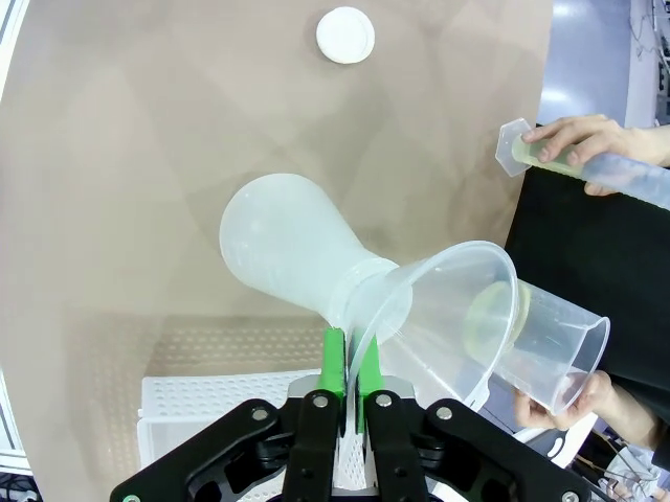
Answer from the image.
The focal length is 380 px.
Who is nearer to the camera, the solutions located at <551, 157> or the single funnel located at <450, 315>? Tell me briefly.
The single funnel sits closer.

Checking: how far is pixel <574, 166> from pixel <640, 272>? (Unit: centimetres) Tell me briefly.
Around 18.1 cm.

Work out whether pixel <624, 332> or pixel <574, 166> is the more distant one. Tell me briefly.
Pixel <624, 332>.

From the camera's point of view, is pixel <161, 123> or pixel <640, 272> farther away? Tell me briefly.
Pixel <640, 272> is further.

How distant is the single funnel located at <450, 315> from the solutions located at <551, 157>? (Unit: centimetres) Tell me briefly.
24.8 cm or so.

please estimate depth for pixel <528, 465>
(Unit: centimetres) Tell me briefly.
Approximately 7.3 cm.

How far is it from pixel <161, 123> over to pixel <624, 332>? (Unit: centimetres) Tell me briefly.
It comes to 54.5 cm.

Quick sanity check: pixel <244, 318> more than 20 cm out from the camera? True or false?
True

